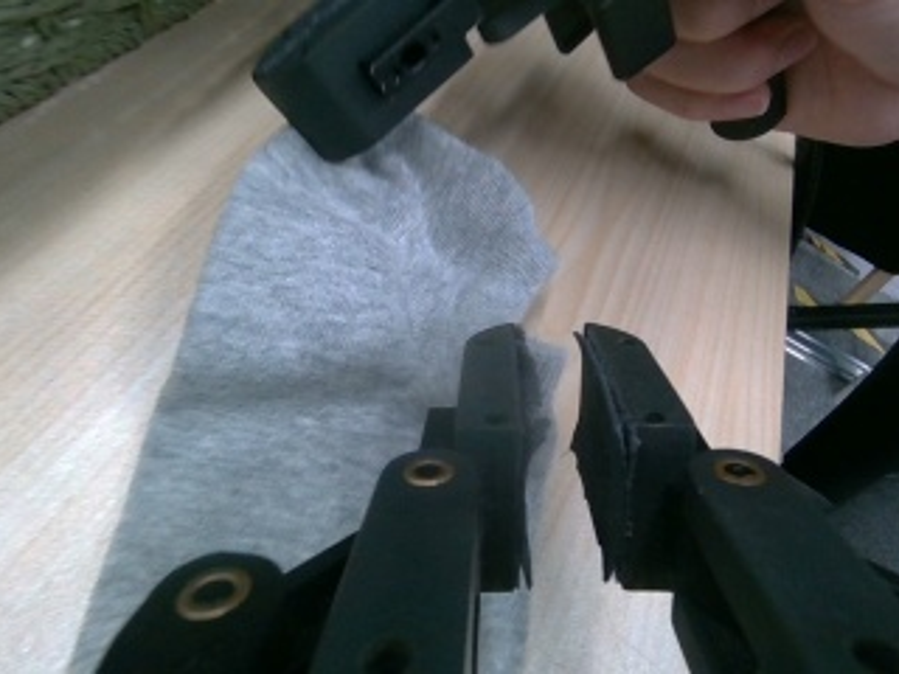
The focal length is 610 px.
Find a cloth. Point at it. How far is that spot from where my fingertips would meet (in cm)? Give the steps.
Where the fingertips would meet: at (544, 377), depth: about 11.4 cm
Cloth: at (380, 256), depth: about 13.5 cm
Ahead = object depth - fingertip depth = 13.5 - 11.4 = 2.1 cm
Right of the fingertips: about -3.4 cm
Down from the fingertips: about -2.5 cm
Straight-line distance = sqrt(ahead^2 + right^2 + down^2) = sqrt(2.1^2 + (-3.4)^2 + (-2.5)^2) = 4.7 cm
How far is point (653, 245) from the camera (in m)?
0.194
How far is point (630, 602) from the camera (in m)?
0.128
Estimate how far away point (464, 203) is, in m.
0.151
